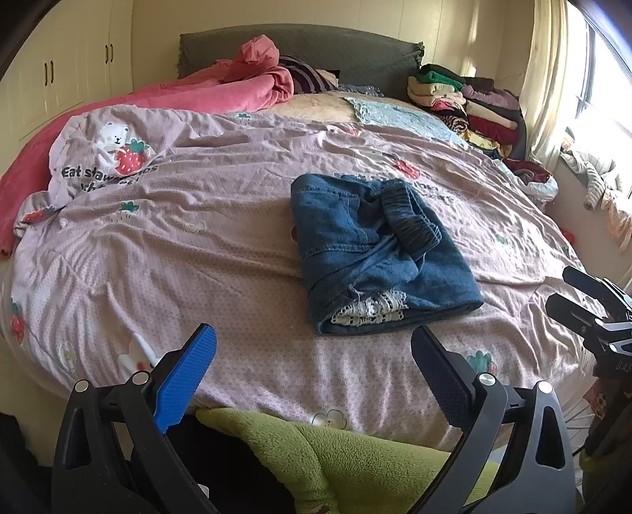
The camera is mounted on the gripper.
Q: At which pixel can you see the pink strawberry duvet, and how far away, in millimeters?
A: (198, 245), 246 millimeters
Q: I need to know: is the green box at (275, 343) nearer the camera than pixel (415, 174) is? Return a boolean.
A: No green box in view, so I can't say.
